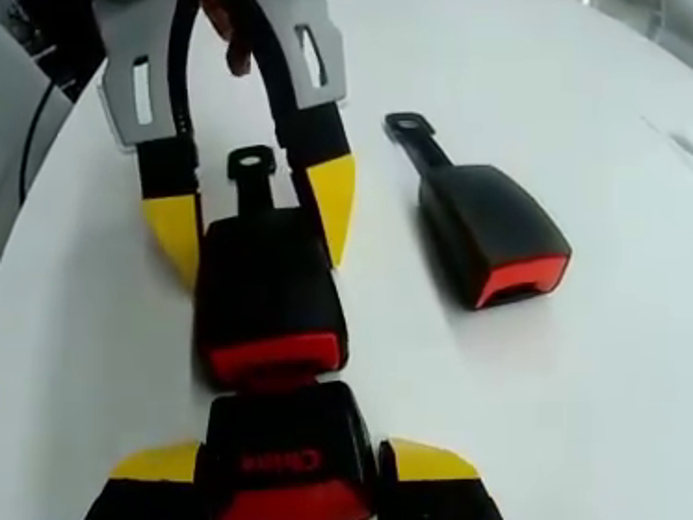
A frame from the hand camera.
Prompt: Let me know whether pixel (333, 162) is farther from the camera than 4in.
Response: yep

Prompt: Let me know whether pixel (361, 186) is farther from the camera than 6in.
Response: yep

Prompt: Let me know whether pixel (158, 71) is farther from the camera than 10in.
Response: nope

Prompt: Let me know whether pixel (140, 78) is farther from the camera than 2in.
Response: yep

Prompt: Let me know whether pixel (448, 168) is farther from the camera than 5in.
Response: yep

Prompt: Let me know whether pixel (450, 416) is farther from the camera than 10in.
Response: nope

